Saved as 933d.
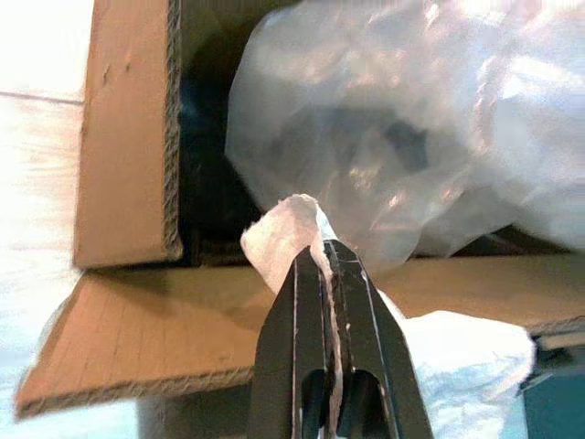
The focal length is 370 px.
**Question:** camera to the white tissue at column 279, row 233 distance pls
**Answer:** ~124mm

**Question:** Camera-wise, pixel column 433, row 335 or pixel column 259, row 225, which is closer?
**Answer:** pixel column 433, row 335

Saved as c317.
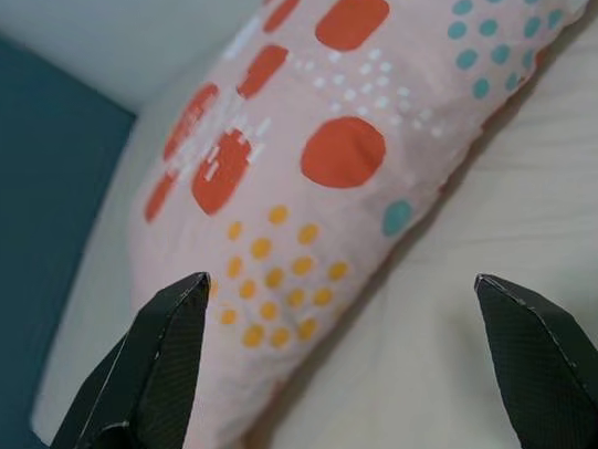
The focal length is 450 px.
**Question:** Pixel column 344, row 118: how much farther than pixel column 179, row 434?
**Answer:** ~257mm

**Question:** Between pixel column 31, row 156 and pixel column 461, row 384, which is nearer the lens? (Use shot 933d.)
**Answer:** pixel column 461, row 384

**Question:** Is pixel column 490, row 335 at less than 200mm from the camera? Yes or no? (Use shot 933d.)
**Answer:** yes

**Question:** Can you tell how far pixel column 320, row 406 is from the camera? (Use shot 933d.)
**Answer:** ~66mm

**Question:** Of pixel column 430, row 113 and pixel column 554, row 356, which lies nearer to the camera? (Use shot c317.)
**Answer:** pixel column 554, row 356

